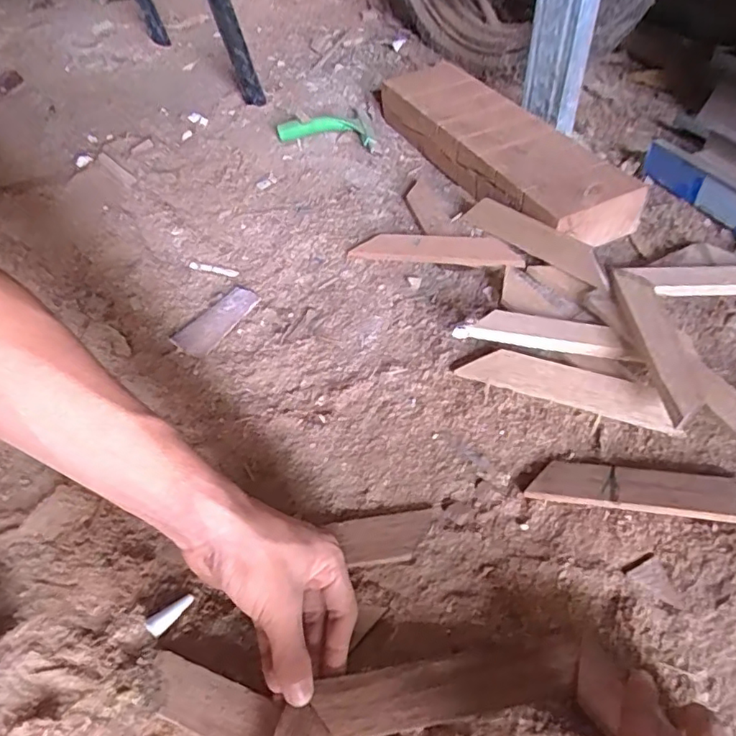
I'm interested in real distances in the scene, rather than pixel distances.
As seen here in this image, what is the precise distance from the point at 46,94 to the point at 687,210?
1139 mm

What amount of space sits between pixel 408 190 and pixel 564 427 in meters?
0.443

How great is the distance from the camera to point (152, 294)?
668 mm

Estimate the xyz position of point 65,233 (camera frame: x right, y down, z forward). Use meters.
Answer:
(-0.408, -0.181, 0.755)

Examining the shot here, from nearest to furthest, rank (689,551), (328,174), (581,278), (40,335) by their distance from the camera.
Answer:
(40,335)
(689,551)
(581,278)
(328,174)

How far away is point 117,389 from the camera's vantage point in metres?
0.340

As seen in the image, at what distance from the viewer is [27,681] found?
0.396m

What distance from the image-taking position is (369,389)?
1.814ft

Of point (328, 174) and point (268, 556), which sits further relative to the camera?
point (328, 174)

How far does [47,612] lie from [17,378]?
218mm

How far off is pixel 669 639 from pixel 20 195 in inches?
36.12

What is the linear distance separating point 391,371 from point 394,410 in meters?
0.048

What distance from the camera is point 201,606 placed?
429 mm

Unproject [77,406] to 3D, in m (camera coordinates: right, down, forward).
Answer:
(-0.169, 0.022, 0.327)

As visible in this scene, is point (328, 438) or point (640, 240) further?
point (640, 240)

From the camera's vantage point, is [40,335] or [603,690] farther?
[603,690]

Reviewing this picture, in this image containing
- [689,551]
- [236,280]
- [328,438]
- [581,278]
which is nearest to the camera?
[689,551]

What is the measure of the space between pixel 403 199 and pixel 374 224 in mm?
68

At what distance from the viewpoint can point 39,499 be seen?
49.5 centimetres

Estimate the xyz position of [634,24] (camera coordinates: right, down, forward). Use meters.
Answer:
(0.432, -0.557, 0.909)

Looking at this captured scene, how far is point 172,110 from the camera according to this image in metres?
0.992

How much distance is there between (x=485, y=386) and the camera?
538mm

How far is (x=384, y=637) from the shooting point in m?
0.399
